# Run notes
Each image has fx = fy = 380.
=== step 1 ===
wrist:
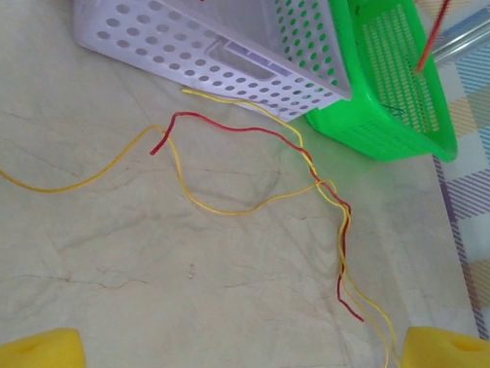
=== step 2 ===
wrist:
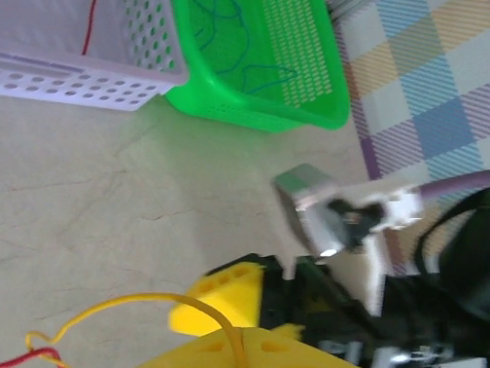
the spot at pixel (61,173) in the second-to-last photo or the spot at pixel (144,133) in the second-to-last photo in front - the spot at pixel (61,173) in the second-to-last photo
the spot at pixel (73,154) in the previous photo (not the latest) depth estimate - 0.248 m
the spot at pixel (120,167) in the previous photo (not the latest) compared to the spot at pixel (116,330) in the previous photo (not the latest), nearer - the spot at pixel (116,330) in the previous photo (not the latest)
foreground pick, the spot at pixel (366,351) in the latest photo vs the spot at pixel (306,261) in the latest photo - the spot at pixel (366,351) in the latest photo
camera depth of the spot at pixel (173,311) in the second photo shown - 0.229 m
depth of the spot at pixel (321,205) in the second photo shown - 0.185 m
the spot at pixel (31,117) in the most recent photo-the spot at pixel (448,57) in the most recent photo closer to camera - the spot at pixel (31,117) in the most recent photo
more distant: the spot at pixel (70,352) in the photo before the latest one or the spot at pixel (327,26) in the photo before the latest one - the spot at pixel (327,26) in the photo before the latest one
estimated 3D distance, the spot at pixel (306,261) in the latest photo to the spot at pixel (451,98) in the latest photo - 0.597 m
